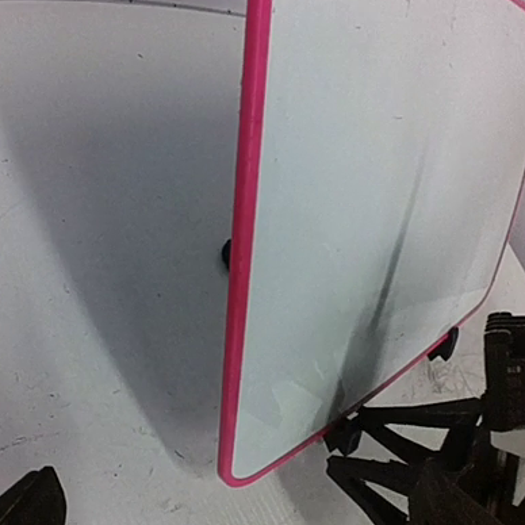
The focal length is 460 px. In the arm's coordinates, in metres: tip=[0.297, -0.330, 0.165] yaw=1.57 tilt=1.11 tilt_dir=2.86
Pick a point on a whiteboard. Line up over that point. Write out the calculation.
Whiteboard: at (395, 65)
Spot straight below the gripper: (89, 512)
Error right in the picture ≈ 0.051 m
Error up in the picture ≈ 0.155 m
Picture right, in the arm's axes = (cos(yaw), sin(yaw)) = (cos(1.57), sin(1.57)) = (0.001, 1.000)
Picture up, in the arm's axes = (-sin(yaw), cos(yaw)) = (-1.000, 0.001)
Move = error right × picture right + error up × picture up = 0.051 × (0.001, 1.000) + 0.155 × (-1.000, 0.001) = (-0.155, 0.051) m
Goal = tip + move = (0.297, -0.330) + (-0.155, 0.051) = (0.142, -0.279) m
Distance to move = √((-0.155)² + 0.051²) = 0.163 m
Lined up before moving (within 0.02 m)? 0.163 ≥ 0.02, so no
